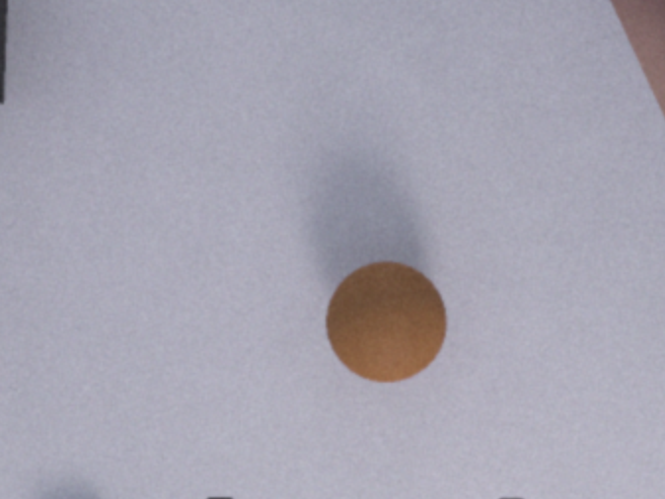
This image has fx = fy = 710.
More than 400 mm between the camera and the ball at 385,322? True or false?
=> False.
The point at 419,292 — depth?
=> 216 mm.
What's the distance to the point at 267,326 from the camera position?
=> 256 mm.
